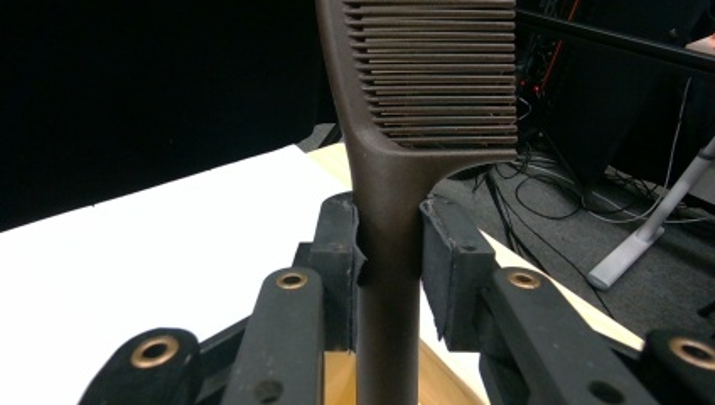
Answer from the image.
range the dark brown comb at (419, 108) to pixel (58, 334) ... 32.8 cm
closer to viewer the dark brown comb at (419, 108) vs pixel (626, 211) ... The dark brown comb at (419, 108)
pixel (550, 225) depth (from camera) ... 143.0 cm
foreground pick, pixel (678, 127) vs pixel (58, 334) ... Pixel (58, 334)
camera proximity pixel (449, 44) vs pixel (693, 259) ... Pixel (449, 44)
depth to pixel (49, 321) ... 28.0 cm
